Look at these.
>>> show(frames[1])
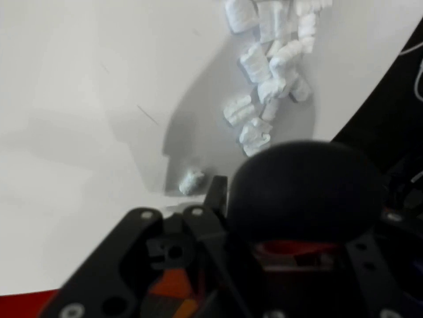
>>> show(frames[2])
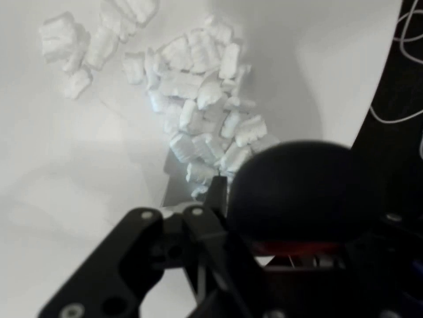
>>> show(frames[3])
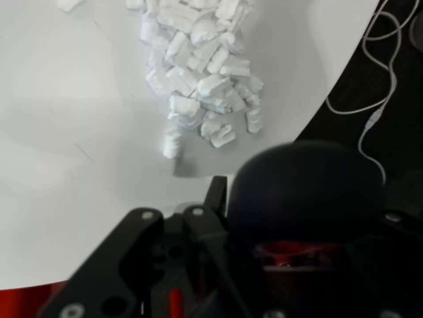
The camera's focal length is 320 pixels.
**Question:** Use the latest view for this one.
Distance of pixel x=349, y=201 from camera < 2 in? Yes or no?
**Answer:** No

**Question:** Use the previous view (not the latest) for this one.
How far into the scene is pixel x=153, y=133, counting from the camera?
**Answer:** 12.0 in

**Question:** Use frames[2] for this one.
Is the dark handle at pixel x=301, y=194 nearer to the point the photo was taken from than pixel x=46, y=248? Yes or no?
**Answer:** Yes

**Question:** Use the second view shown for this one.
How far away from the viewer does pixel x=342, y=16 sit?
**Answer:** 10.7 in

